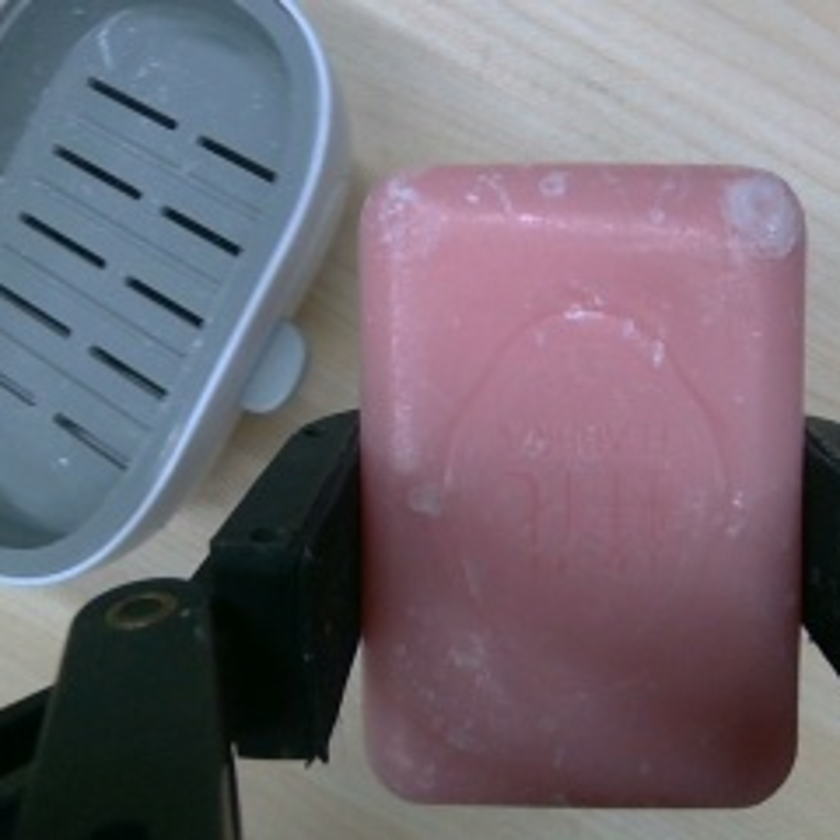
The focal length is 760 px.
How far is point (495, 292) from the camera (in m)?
0.083
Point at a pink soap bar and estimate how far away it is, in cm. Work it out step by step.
Pixel: (586, 288)
Opposite edges: (365, 484), (799, 484)
Size in the image = 799 - 365 = 434 px
Physical size: about 4.9 cm
Distance = focal length * physical size / size in the image = 760 * 4.9 / 434 = 8.6 cm
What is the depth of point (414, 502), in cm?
8.5
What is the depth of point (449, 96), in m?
0.192
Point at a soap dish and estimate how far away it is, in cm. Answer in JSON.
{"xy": [71, 337], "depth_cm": 16.3}
